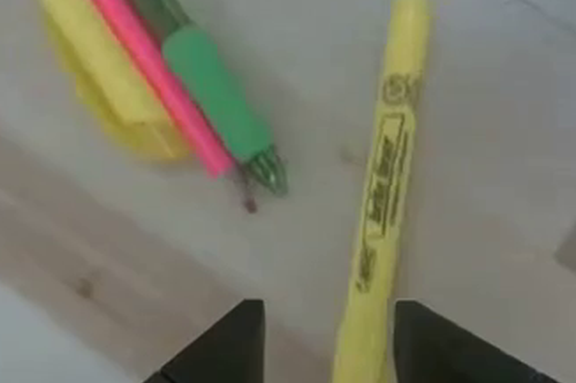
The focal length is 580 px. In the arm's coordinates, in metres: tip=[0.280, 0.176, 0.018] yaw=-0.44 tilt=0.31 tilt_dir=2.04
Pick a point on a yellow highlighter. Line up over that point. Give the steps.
Yellow highlighter: pixel (389, 168)
Going straight down, the gripper lands at: (348, 280)
Gap right in the image: about 0.009 m
Gap up in the image: about 0.026 m
Image right, in the arm's axes = (cos(yaw), sin(yaw)) = (cos(-0.44), sin(-0.44)) = (0.905, -0.426)
Image up, in the arm's axes = (-sin(yaw), cos(yaw)) = (0.426, 0.905)
Move = gap right * image right + gap up * image up = 0.009 * (0.905, -0.426) + 0.026 * (0.426, 0.905) = (0.019, 0.020) m
Target = tip + move = (0.280, 0.176) + (0.019, 0.020) = (0.299, 0.196) m
Distance to move = sqrt(0.019^2 + 0.020^2) = 0.028 m
Lined up before the move (within 0.02 m)? 0.028 >= 0.02, so no
